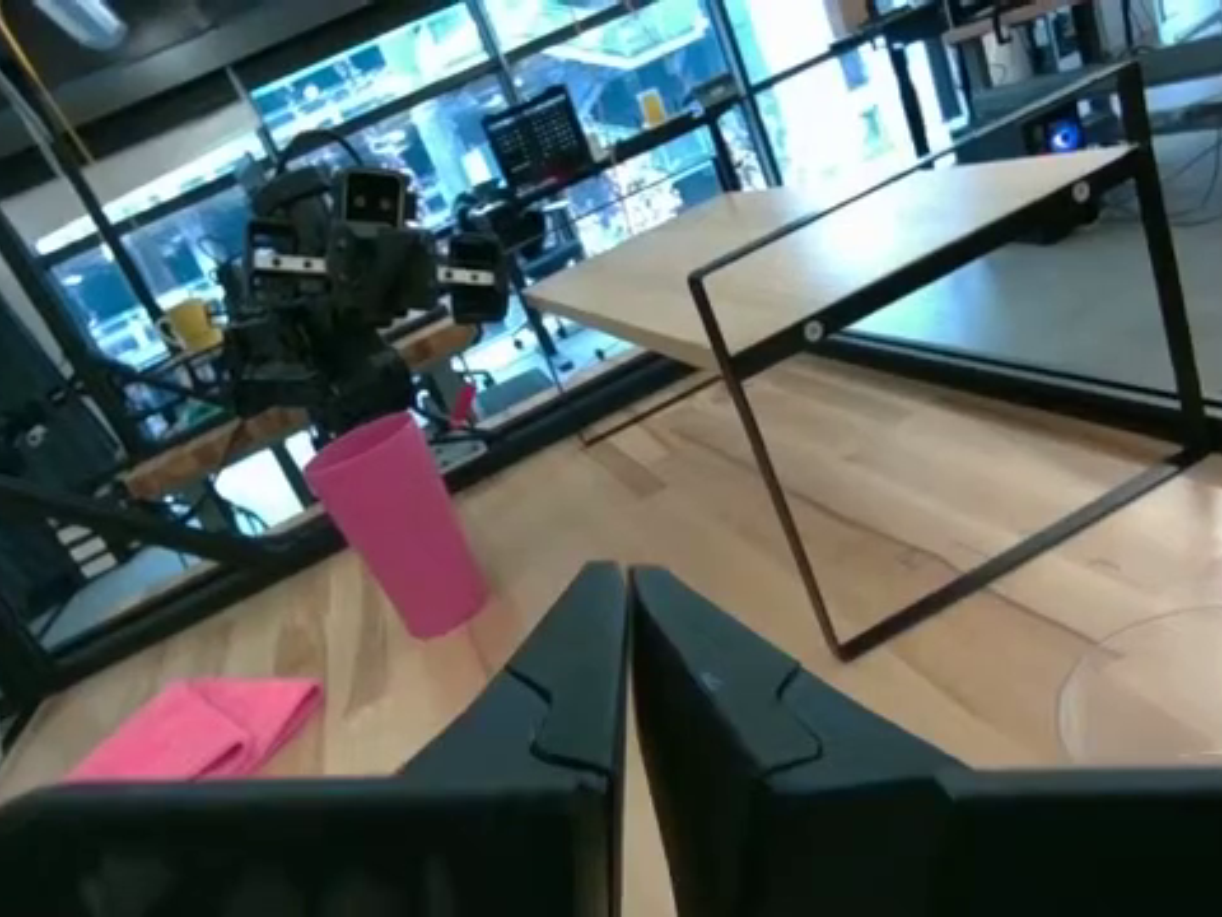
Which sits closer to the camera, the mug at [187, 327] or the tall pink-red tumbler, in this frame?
the tall pink-red tumbler
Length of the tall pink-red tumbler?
0.15 m
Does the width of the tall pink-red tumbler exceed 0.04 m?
yes
